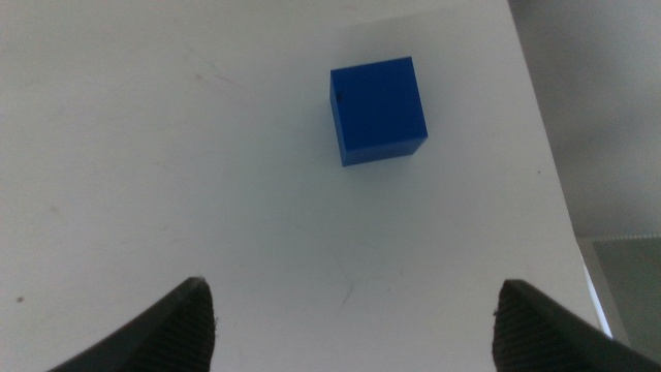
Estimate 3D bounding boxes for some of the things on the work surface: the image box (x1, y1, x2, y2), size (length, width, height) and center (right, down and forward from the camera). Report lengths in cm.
blue cube: [330, 57, 428, 166]; [5.2, 5.0, 5.1]; [2.6, -4.1, 29.4] cm

